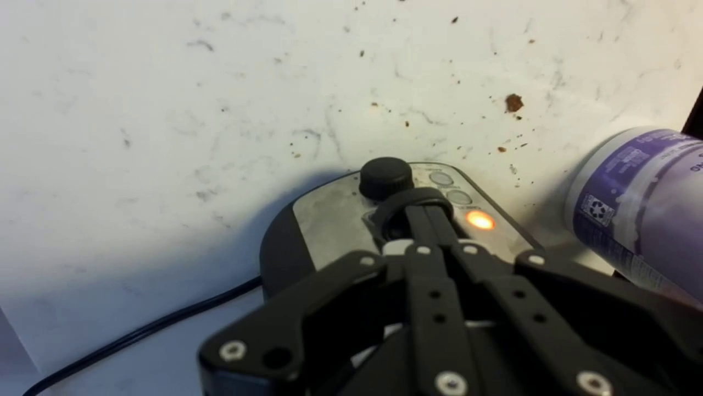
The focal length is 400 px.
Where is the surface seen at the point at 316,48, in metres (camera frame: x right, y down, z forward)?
(-0.019, -0.078, 0.207)

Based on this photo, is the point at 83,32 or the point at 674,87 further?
the point at 674,87

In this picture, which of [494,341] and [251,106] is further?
[251,106]

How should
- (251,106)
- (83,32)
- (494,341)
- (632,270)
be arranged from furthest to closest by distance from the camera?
(632,270), (251,106), (83,32), (494,341)

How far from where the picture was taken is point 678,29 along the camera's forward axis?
27.3cm

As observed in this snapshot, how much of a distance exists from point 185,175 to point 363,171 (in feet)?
0.319

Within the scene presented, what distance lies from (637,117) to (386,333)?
0.954 ft

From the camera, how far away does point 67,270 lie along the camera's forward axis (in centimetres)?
22.6

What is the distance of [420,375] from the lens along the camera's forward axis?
7.1 centimetres

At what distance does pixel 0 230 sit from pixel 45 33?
0.343 feet

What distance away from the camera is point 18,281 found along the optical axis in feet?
0.726

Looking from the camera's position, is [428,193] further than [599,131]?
No

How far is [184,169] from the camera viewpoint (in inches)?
8.57

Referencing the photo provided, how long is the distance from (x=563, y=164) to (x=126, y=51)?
29.1 centimetres

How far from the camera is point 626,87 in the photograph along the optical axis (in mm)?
285

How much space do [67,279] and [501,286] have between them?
0.782 ft

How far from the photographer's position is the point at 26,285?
0.732 ft

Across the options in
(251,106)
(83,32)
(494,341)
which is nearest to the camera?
(494,341)

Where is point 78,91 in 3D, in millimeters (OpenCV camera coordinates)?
(-126, -49, 185)

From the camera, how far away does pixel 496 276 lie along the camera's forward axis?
10.8cm

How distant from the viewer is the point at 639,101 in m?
0.296

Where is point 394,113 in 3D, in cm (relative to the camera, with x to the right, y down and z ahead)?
(2.4, -5.1, 23.9)

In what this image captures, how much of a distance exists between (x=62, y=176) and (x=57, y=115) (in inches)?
1.24
